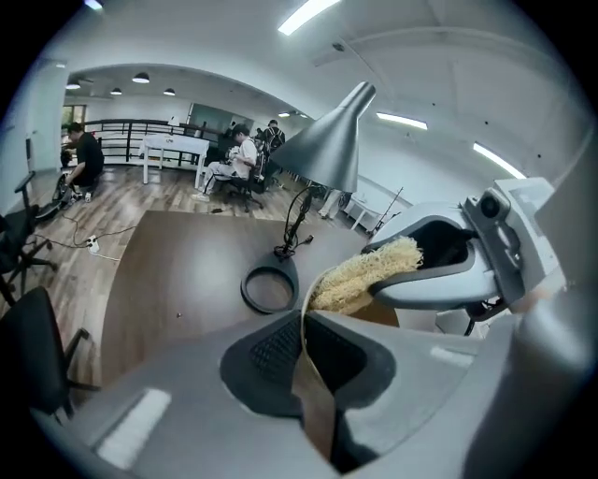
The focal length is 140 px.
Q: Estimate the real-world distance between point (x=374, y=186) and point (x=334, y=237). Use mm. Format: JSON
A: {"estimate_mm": 3739}
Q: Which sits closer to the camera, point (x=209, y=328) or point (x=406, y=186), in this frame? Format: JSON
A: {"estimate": "point (x=209, y=328)"}
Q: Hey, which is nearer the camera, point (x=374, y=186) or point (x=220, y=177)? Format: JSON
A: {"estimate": "point (x=220, y=177)"}
